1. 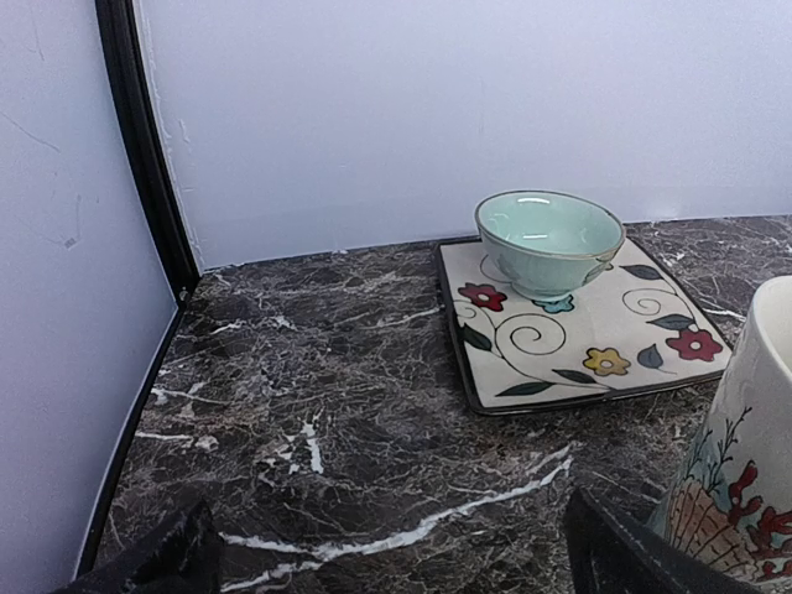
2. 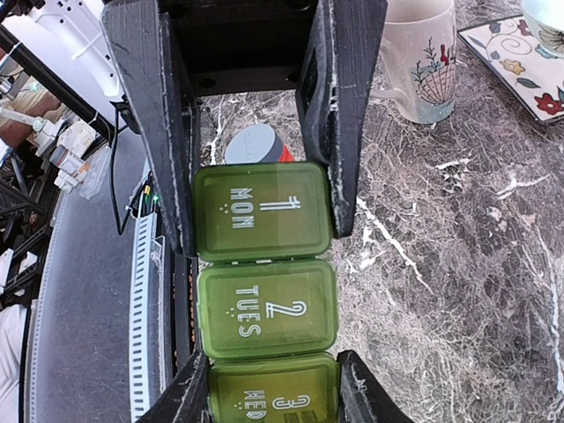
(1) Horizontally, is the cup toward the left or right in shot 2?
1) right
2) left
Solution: 1) right
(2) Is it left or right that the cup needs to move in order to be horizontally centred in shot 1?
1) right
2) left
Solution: 2) left
